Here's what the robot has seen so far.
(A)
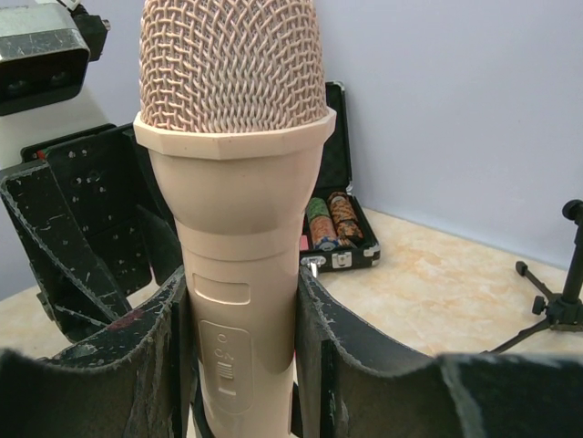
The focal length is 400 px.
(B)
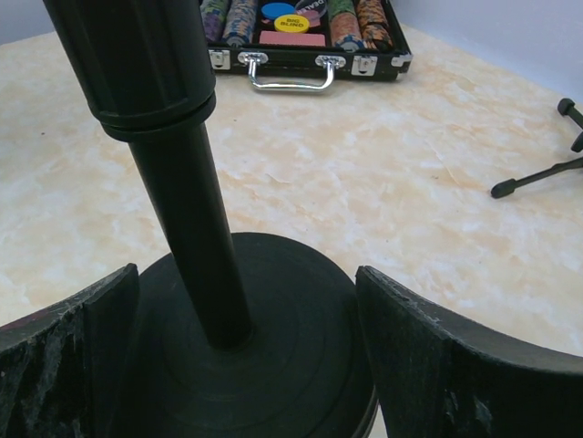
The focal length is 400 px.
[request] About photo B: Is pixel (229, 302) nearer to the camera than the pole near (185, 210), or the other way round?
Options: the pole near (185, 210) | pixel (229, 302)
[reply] the pole near (185, 210)
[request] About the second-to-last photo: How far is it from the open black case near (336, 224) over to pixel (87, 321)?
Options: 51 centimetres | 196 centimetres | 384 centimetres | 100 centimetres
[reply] 51 centimetres
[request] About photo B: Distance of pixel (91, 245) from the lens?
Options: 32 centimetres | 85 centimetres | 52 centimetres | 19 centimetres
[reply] 32 centimetres
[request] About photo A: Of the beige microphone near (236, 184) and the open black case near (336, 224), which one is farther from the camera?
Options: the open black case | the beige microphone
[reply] the open black case
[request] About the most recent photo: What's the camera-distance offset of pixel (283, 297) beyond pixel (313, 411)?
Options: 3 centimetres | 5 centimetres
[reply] 3 centimetres
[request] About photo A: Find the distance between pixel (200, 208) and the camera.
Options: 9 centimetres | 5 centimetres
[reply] 9 centimetres
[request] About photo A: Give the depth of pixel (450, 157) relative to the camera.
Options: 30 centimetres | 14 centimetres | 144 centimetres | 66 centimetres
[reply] 66 centimetres
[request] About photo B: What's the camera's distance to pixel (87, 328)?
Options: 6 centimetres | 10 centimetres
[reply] 10 centimetres
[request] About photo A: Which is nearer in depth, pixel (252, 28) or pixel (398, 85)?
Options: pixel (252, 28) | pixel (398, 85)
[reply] pixel (252, 28)
